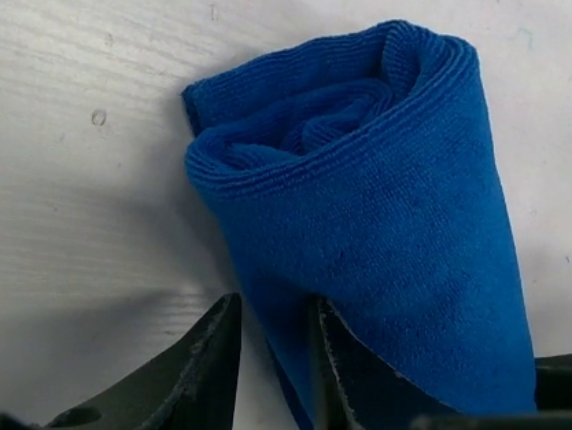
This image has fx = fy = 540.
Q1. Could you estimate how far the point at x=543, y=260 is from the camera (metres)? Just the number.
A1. 0.277

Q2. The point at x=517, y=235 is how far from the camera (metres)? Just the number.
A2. 0.260

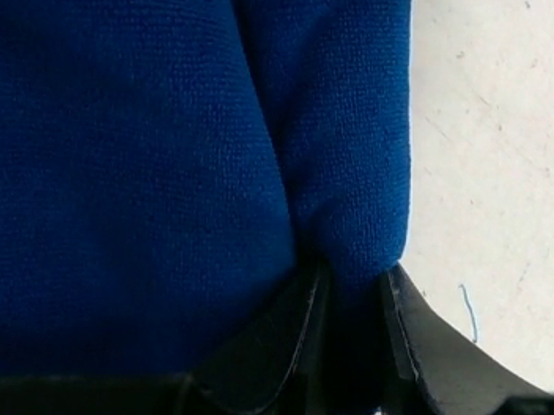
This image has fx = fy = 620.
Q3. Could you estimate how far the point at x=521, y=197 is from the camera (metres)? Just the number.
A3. 0.224

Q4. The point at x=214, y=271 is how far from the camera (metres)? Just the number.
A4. 0.129

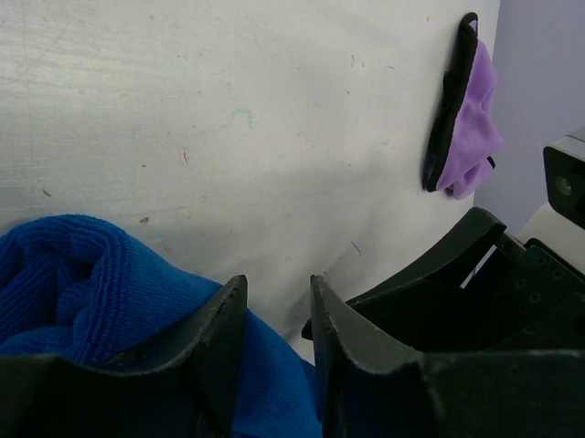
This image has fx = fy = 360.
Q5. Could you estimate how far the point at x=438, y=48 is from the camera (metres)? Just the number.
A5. 0.359

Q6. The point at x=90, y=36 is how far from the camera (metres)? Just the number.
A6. 0.108

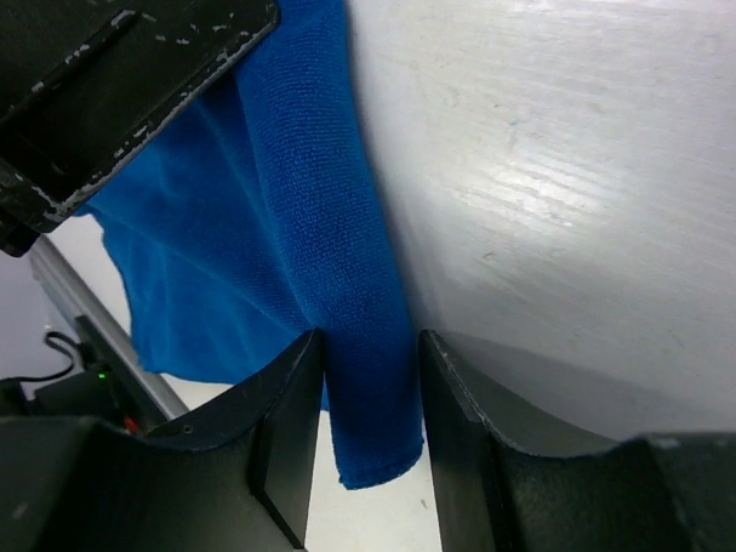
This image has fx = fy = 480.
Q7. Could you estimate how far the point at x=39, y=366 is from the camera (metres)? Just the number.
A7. 0.684

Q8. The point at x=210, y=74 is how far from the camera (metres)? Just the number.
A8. 0.132

